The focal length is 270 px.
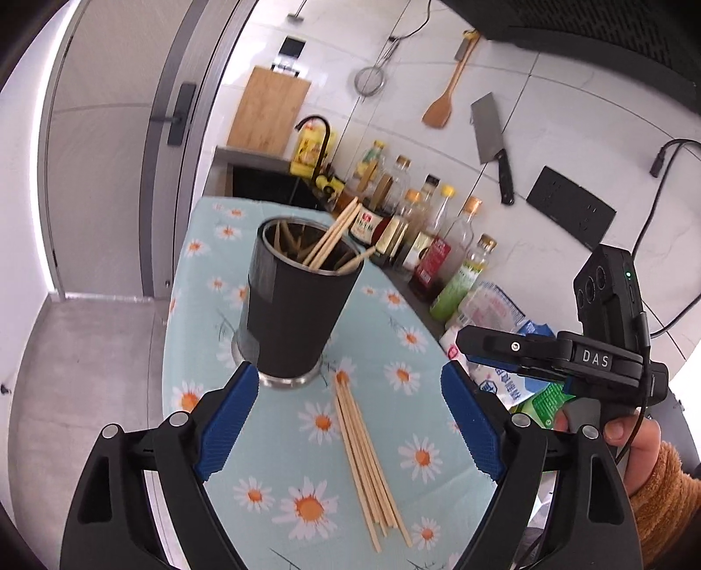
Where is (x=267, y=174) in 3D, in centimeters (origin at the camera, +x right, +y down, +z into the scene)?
(-35.0, -49.5, 100.9)

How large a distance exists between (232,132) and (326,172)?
446 mm

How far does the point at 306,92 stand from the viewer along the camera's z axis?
88.8cm

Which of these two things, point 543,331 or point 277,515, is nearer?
point 277,515

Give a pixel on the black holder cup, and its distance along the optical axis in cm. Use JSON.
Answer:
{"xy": [293, 302], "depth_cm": 23.2}

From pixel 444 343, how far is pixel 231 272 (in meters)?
0.399

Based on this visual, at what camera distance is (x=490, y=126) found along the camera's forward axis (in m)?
0.469

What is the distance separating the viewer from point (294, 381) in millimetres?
306

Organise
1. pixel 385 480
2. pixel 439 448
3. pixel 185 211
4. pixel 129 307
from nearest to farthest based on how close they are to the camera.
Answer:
pixel 385 480 → pixel 439 448 → pixel 185 211 → pixel 129 307

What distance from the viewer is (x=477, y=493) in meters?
0.255

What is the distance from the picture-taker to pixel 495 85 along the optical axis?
444 mm

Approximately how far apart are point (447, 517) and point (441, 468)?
70 mm

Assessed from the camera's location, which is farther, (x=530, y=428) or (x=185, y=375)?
(x=185, y=375)

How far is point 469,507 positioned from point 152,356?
1.397 m

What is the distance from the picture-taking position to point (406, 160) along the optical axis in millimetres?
612

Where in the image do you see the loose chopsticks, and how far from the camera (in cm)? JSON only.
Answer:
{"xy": [366, 460], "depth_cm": 25.8}

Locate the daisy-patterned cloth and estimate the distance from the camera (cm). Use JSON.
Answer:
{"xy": [280, 460], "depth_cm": 22.7}

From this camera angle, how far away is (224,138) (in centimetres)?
90.8

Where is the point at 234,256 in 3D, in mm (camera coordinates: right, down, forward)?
(-215, -68, 460)

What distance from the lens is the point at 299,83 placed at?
2.770 ft
